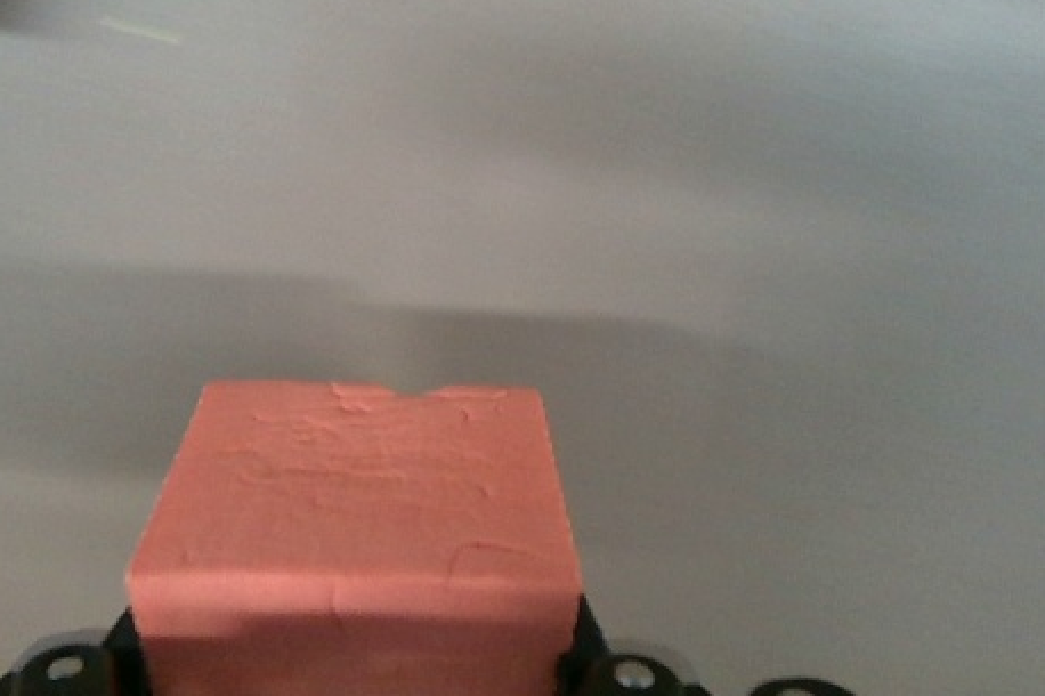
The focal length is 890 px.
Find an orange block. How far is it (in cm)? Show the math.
Position in the image: (354, 573)
Endpoints: (133, 603), (576, 603)
Apparent span = 576 - 133 = 443 px
Physical span: about 5.9 cm
Distance = focal length * physical span / apparent span = 890 * 5.9 / 443 = 11.9 cm
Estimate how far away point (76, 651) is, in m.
0.116
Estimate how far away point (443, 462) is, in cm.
14.2
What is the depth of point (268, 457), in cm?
14.3
